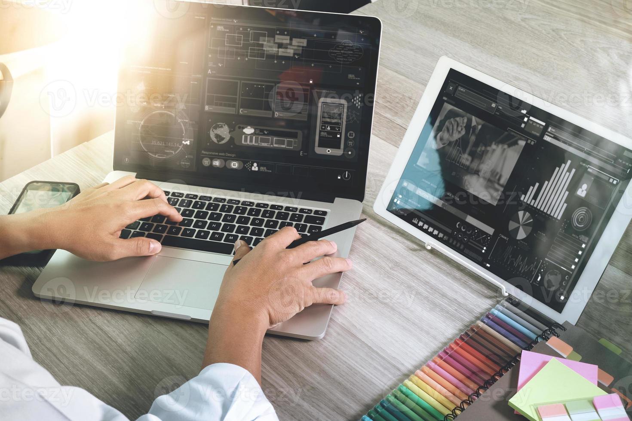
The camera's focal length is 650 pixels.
Measured along its longest side, the larger of the laptop hinge located at (232, 187) and the keyboard key located at (197, 244) is the laptop hinge.
The span of the stylus pen located at (320, 234) along its longest direction is 15.8 centimeters.
Out of the pink sticky note located at (541, 361) and the laptop hinge located at (232, 187), closest to the camera is the pink sticky note.
